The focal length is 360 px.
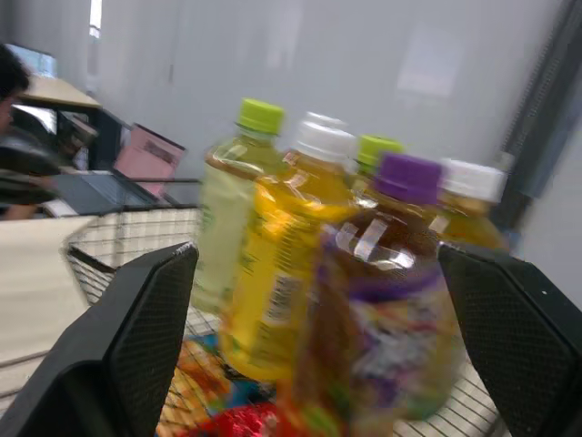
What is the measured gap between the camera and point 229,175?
0.245 metres

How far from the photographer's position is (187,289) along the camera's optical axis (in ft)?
0.306

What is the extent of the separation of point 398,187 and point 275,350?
4.76 inches

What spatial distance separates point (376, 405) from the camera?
150mm

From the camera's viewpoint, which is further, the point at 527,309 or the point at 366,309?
the point at 366,309

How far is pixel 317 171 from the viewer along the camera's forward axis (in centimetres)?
20.2

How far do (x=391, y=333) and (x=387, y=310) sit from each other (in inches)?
0.39

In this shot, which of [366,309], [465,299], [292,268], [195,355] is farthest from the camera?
[195,355]

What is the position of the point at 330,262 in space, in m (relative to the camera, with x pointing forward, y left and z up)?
(0.151, -0.016, -0.018)

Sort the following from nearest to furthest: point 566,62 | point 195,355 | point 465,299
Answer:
point 465,299
point 195,355
point 566,62

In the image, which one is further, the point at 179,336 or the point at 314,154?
the point at 314,154

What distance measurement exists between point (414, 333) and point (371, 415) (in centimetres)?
4.1

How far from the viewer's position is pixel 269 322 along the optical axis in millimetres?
202

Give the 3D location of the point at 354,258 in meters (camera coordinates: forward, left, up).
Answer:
(0.143, -0.024, -0.015)

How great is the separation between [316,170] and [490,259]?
13.1 cm

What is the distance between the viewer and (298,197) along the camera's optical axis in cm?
19.3

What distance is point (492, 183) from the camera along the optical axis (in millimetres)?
181

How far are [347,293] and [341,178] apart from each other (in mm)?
83

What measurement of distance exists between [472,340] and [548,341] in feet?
0.084

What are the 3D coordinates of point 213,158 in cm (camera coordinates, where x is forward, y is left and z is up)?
(25.3, 5.7, 4.3)

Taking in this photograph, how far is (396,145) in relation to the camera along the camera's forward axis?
0.222 meters

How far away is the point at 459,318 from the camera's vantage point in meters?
0.093
